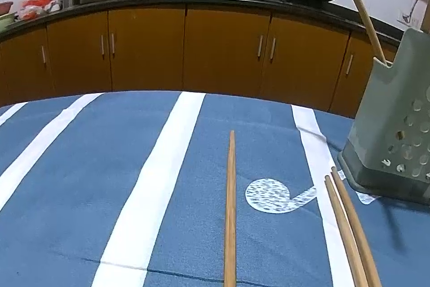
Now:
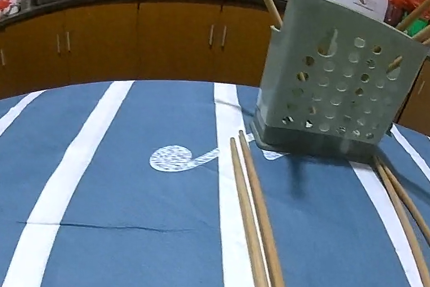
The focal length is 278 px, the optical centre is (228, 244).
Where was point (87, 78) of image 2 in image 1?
[132, 83]
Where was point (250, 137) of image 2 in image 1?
[341, 175]
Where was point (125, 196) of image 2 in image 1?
[225, 240]
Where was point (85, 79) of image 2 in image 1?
[131, 84]
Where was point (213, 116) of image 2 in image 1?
[300, 146]
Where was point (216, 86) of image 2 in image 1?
[293, 108]
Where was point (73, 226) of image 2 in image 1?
[164, 274]
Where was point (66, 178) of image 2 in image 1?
[146, 208]
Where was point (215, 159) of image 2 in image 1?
[313, 199]
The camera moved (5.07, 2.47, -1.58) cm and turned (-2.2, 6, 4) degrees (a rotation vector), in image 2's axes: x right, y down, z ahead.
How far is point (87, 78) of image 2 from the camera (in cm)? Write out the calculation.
In image 1: (132, 83)
Lens distortion: too large to triangulate
Depth ≈ 110.7 cm
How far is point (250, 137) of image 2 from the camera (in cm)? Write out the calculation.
In image 1: (341, 175)
Lens distortion: too large to triangulate
Depth ≈ 24.9 cm
